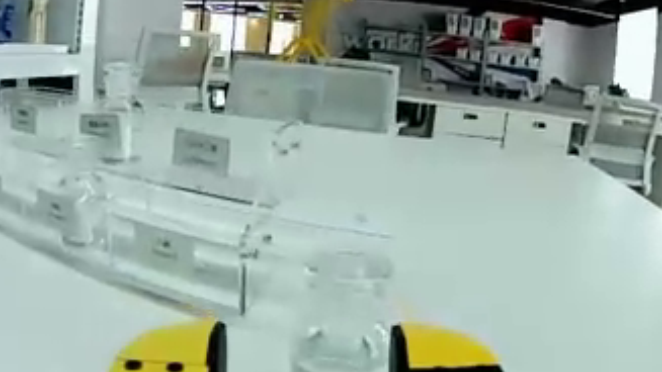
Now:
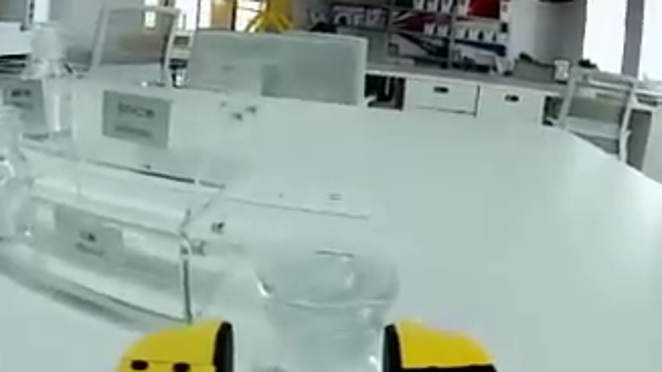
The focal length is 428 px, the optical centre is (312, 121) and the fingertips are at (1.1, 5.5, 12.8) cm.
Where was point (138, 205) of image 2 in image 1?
[202, 222]
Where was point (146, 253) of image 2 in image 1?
[211, 258]
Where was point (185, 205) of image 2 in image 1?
[243, 222]
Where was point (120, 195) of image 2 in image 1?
[186, 213]
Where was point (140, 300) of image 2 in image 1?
[204, 295]
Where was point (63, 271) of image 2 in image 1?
[137, 273]
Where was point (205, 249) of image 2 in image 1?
[258, 256]
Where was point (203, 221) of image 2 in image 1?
[256, 234]
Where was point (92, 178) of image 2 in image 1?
[161, 198]
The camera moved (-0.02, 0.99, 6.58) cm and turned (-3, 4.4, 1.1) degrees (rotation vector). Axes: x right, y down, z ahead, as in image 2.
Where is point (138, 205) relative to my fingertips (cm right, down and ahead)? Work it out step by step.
Match in image 1: (202, 222)
Lens distortion: too large to triangulate
Depth by eye ≈ 22.1 cm
Right of the camera ≈ -9.7 cm
Down from the camera ≈ 4.7 cm
From the fingertips = (right, down, depth) - fingertips = (-9.7, 4.7, 22.1) - (1.1, 5.5, 12.8) = (-10.8, -0.8, 9.3) cm
Is that point where the fingertips would close? no
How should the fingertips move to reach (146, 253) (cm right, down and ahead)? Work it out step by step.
Match in image 1: (211, 258)
Lens distortion: too large to triangulate
Depth by eye ≈ 20.6 cm
Right of the camera ≈ -8.8 cm
Down from the camera ≈ 7.0 cm
From the fingertips = (right, down, depth) - fingertips = (-8.8, 7.0, 20.6) - (1.1, 5.5, 12.8) = (-9.9, 1.5, 7.8) cm
Is that point where the fingertips would close? no
